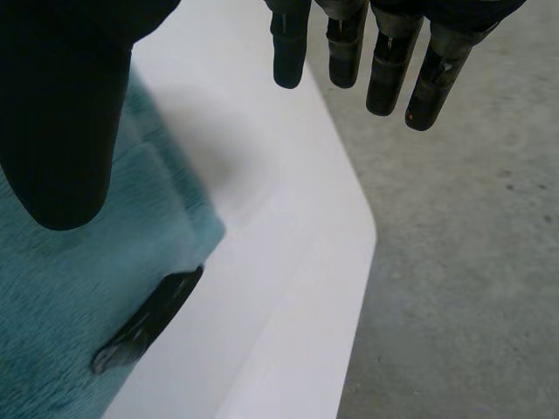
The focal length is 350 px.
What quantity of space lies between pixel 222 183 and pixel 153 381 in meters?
0.14

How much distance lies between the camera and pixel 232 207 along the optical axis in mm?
261

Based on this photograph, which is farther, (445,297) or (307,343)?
(445,297)

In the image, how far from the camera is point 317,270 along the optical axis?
356 mm

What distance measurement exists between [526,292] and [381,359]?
0.31 m

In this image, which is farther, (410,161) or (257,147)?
(410,161)

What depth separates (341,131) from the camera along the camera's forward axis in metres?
0.57

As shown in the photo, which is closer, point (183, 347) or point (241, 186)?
point (183, 347)

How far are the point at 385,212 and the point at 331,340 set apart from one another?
1.042 ft

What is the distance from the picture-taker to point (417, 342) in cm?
68.6

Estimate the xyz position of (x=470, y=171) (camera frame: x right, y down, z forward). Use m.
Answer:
(0.298, -0.054, 0.525)

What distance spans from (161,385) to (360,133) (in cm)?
48.4

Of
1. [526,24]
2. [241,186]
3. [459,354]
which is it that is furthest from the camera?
[459,354]

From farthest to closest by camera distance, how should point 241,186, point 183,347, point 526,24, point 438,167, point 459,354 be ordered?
point 459,354 > point 438,167 > point 526,24 > point 241,186 > point 183,347

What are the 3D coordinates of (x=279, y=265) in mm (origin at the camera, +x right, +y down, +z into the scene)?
(3, 51, 296)

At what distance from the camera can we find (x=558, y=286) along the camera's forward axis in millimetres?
546

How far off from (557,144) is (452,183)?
14.0cm

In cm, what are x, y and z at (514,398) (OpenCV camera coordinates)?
(45.8, 36.9, 65.6)

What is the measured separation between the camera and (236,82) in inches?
12.67

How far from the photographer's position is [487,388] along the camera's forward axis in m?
0.67

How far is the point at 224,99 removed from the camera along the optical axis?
0.29m

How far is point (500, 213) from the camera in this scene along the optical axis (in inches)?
20.99

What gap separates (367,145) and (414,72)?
128 millimetres
